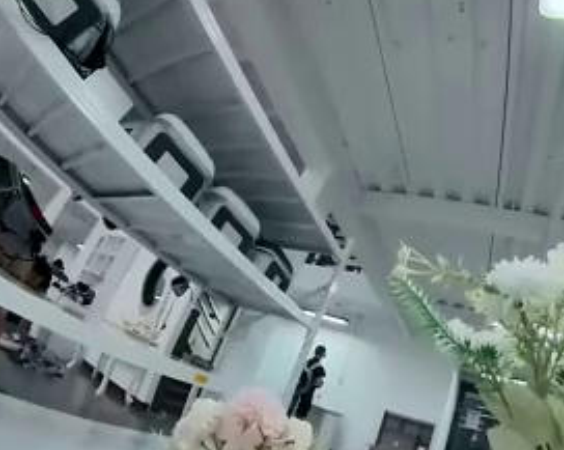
Compute the norm of the vector from pixel (359, 96) to pixel (395, 52). Give it in metres. Taking depth into account, pixel (359, 96) and pixel (395, 52) are 0.43 m apart.
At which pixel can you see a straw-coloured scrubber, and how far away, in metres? This image doesn't seem to have a straw-coloured scrubber in it.
Locate the pink flowers and estimate the distance from the camera (metres). (243, 440), 0.28 m
